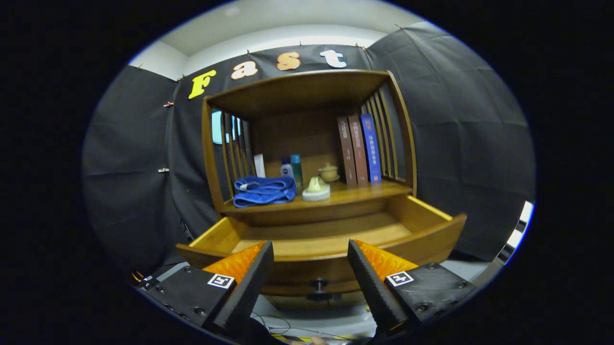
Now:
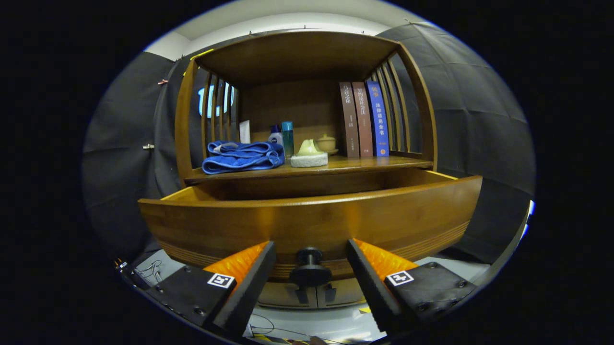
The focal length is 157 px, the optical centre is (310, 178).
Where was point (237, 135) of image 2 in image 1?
[252, 165]
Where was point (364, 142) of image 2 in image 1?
[360, 171]
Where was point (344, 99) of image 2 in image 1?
[341, 135]
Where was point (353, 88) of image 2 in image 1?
[349, 122]
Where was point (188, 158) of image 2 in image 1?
[220, 194]
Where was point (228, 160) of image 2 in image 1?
[254, 197]
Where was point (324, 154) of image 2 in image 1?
[327, 190]
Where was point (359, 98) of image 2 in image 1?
[354, 132]
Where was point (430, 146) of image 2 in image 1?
[410, 176]
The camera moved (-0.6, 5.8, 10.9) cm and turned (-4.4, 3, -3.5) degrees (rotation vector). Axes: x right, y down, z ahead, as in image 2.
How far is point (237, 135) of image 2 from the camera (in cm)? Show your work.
Same point in image 1: (252, 165)
Lens distortion: too large to triangulate
Depth by eye ≈ 51.6 cm
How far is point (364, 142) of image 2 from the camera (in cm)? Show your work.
Same point in image 1: (360, 171)
Lens distortion: too large to triangulate
Depth by eye ≈ 42.8 cm
